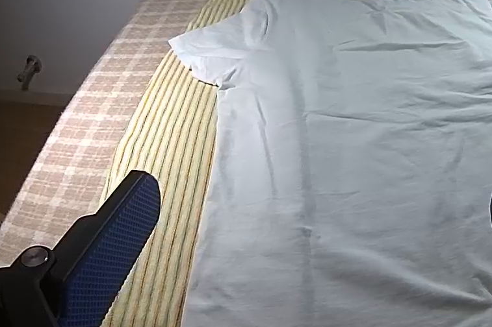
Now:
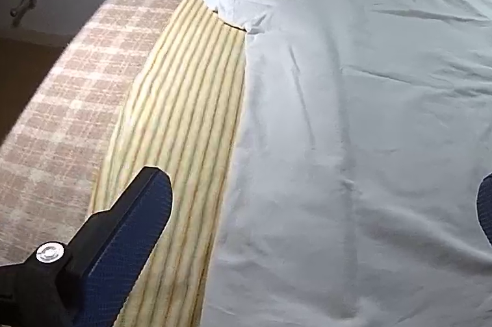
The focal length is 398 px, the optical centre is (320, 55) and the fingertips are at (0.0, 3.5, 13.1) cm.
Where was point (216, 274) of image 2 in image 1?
[188, 317]
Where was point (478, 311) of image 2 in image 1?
out of view
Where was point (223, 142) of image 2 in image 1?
[196, 197]
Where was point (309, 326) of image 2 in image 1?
out of view
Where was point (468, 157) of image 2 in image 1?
[431, 192]
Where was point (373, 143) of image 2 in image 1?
[333, 187]
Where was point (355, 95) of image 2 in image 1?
[317, 140]
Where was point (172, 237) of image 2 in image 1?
[152, 286]
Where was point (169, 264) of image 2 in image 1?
[150, 310]
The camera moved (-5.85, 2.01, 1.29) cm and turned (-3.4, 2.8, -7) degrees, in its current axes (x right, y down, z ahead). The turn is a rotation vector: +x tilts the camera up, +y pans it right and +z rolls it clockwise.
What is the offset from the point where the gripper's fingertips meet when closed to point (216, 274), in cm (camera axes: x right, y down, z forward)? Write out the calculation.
Same point in image 1: (188, 317)
Lens distortion: too large to triangulate
Estimated depth ≈ 21.3 cm
Right of the camera ≈ -6.5 cm
Down from the camera ≈ 13.6 cm
From the fingertips = (right, down, depth) − fingertips = (-6.5, 13.6, 21.3) − (0.0, 3.5, 13.1) = (-6.5, 10.1, 8.2) cm
Between the fingers? no
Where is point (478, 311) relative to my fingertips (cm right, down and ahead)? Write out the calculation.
Same point in image 1: out of view, so can't triangulate
Estimated depth ≈ 20.1 cm
Right of the camera ≈ 10.1 cm
Down from the camera ≈ 16.4 cm
From the fingertips = (right, down, depth) − fingertips = (10.1, 16.4, 20.1) − (0.0, 3.5, 13.1) = (10.1, 12.9, 7.0) cm
Between the fingers? no
